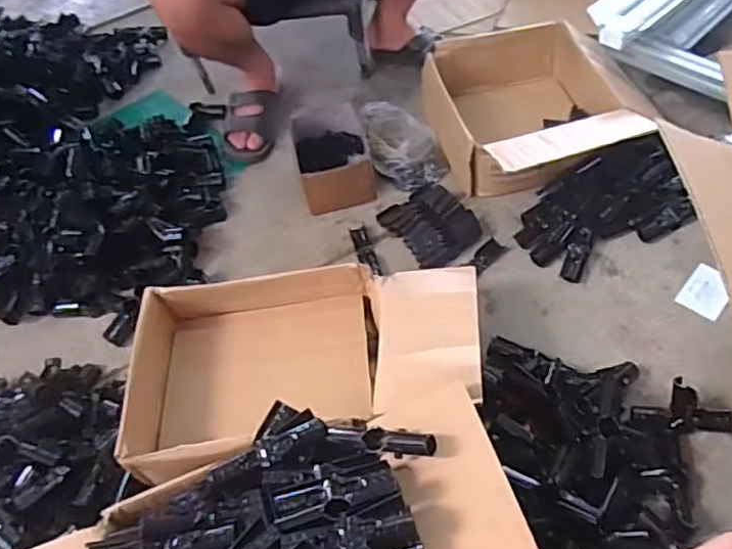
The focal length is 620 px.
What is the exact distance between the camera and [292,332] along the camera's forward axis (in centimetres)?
99.2

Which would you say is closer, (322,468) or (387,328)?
(322,468)

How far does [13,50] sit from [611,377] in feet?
4.494

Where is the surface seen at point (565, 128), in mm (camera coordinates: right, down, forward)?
(349, -252, 1036)

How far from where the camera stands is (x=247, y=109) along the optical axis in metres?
1.345

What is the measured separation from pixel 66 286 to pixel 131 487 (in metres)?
0.424

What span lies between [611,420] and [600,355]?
167 mm

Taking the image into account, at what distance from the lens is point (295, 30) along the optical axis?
1.528 m

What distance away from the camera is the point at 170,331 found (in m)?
0.991

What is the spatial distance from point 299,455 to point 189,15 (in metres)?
0.709

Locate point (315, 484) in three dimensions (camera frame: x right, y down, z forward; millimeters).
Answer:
(-50, 229, 691)

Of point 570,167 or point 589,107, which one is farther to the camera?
point 589,107

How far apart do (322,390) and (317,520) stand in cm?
28.7

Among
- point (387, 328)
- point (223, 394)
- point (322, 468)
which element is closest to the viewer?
point (322, 468)

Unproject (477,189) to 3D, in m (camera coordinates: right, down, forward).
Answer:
(0.215, -0.159, 1.141)

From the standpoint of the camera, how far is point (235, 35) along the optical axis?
1154 millimetres

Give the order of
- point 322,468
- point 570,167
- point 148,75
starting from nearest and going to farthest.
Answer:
point 322,468
point 570,167
point 148,75

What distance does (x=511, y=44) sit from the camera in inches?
49.81

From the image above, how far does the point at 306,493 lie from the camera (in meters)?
0.682

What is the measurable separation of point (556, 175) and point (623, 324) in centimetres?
31.4

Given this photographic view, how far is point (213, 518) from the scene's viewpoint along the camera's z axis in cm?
67.5

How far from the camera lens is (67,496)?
84.6 cm
